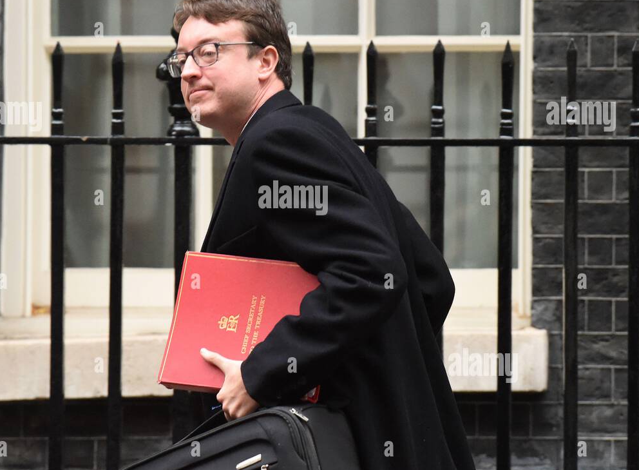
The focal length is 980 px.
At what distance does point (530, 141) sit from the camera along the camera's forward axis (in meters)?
3.25

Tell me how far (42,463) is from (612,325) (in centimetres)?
263

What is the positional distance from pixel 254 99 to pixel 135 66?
247 centimetres

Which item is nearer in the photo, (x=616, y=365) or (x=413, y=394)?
(x=413, y=394)

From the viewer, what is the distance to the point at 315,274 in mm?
2126

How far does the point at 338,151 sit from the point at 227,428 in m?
0.64

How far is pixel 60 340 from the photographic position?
3.28 m

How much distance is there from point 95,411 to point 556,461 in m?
2.09

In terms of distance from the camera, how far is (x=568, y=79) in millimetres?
3188

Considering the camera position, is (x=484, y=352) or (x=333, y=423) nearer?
(x=333, y=423)

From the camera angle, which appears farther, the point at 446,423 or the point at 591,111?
the point at 591,111

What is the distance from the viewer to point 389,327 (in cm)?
220

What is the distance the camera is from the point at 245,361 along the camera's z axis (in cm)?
211

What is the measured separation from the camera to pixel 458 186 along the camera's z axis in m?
4.67

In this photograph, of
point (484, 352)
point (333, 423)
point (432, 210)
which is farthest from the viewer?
point (484, 352)

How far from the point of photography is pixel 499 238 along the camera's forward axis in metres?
3.28

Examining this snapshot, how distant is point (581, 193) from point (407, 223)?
218 centimetres

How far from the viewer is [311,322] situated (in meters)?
2.03

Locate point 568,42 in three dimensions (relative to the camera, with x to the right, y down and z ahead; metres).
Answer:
(1.13, -0.87, 4.46)

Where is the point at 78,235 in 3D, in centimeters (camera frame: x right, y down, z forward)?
(-115, 0, 463)

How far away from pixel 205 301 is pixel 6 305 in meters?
2.56

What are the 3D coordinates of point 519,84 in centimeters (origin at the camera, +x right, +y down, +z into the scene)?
(93, -70, 459)

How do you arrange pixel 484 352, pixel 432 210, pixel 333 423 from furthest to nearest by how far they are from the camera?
pixel 484 352 → pixel 432 210 → pixel 333 423
